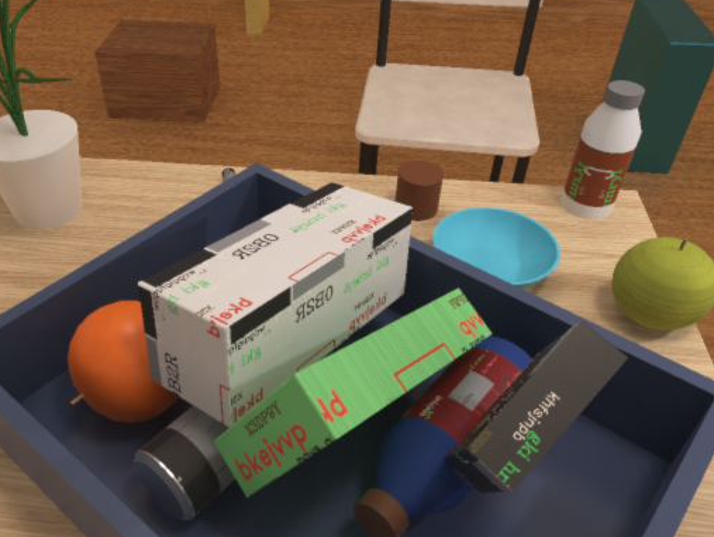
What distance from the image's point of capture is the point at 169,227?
520mm

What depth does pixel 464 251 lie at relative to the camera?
2.056 feet

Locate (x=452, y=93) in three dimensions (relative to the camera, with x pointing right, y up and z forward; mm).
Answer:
(249, 461, 1827)

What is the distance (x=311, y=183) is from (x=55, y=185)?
255 mm

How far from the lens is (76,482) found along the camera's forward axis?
1.128ft

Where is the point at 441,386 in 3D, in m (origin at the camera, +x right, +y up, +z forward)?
(0.053, -0.076, 0.434)

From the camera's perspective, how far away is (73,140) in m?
0.597

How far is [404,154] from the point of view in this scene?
2.472 meters

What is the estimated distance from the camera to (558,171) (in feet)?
7.961

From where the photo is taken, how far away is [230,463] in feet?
1.209

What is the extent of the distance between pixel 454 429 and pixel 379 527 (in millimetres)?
72

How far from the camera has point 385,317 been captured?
557 mm

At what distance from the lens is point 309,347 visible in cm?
42.3

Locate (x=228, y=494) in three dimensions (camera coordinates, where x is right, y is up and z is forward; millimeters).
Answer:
(-83, -146, 424)
